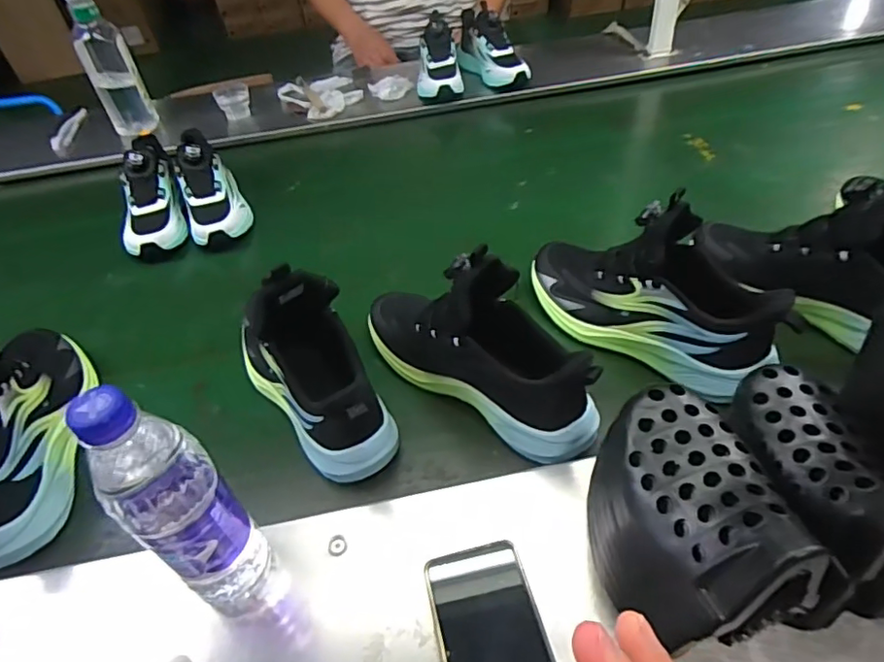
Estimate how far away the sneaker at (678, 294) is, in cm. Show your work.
Edge pixels: (553, 242), (729, 402)
Physical size across the view ≈ 24.4 cm
Size in the image = √((729 − 553)² + (402 − 242)²) = 238 px
Focal length ≈ 560 px
Depth = focal length × physical size / size in the image = 560 × 24.4 / 238 = 57.4 cm
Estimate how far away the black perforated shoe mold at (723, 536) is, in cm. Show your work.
Edge pixels: (633, 395), (802, 614)
Physical size across the view ≈ 18.8 cm
Size in the image = √((802 − 633)² + (614 − 395)²) = 277 px
Depth = focal length × physical size / size in the image = 560 × 18.8 / 277 = 38.0 cm
